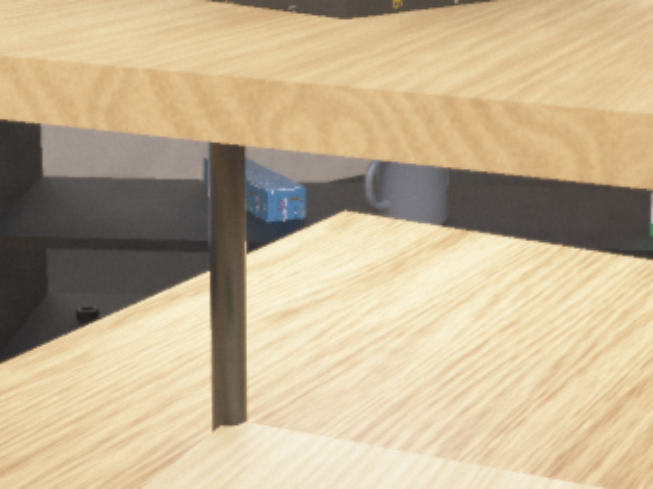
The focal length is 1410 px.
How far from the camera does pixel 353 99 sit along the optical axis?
29.7 centimetres

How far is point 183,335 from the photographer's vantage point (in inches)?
36.03

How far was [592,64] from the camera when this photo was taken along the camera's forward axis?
32.9 cm

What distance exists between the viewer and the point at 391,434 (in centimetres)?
76.9

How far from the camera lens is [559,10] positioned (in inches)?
16.85

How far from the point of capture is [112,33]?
368 millimetres

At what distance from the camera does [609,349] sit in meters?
0.89

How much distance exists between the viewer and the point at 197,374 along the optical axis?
85.2 cm
